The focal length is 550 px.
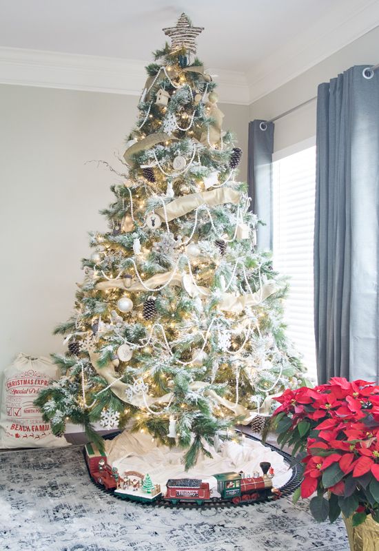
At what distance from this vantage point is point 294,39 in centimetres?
374

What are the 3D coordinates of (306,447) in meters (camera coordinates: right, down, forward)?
(0.43, 0.63, 2.01)

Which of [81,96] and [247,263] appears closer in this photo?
[247,263]

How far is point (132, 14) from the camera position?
3.39 metres

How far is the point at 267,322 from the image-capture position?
3.01m

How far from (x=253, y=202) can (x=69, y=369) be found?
1998 millimetres

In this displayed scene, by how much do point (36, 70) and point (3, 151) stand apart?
648mm

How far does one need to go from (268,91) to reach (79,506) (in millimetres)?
3252

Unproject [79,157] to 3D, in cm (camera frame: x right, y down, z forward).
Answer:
(-83, -90, 417)

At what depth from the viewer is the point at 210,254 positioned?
9.53 ft

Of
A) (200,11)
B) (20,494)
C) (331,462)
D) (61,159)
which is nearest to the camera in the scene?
(331,462)

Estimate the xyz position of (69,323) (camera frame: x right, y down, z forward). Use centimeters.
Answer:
(-71, 29, 328)

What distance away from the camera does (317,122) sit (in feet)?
11.3

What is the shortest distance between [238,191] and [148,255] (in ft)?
2.02

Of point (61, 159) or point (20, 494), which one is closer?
point (20, 494)

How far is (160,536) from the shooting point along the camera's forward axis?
232 centimetres

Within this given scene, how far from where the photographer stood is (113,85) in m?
4.22

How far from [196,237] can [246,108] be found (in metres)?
2.02

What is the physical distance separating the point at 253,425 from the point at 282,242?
1.68 metres

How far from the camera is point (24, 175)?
4.05 m

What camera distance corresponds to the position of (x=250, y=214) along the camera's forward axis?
10.3ft

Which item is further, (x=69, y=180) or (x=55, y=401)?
(x=69, y=180)

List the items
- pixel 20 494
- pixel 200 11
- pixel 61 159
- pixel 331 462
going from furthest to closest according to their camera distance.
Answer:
pixel 61 159
pixel 200 11
pixel 20 494
pixel 331 462
